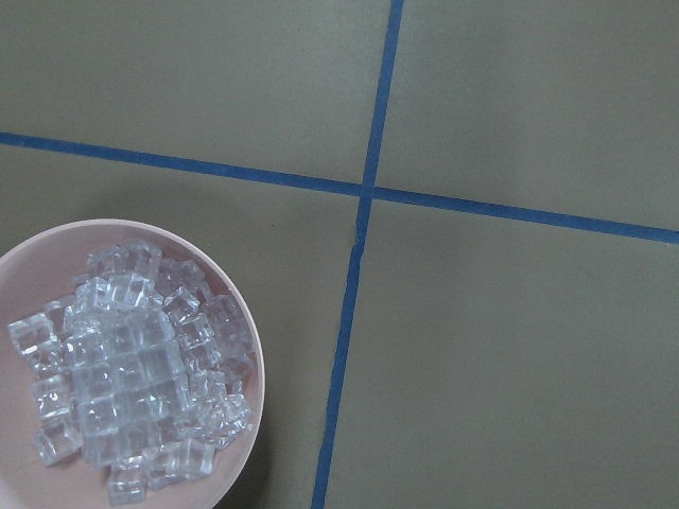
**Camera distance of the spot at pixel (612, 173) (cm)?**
39.5

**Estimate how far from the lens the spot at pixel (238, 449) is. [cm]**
33.0

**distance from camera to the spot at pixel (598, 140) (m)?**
0.397

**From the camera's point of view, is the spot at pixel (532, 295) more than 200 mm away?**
Yes

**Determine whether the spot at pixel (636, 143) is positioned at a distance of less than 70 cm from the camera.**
Yes

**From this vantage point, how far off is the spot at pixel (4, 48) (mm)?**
417

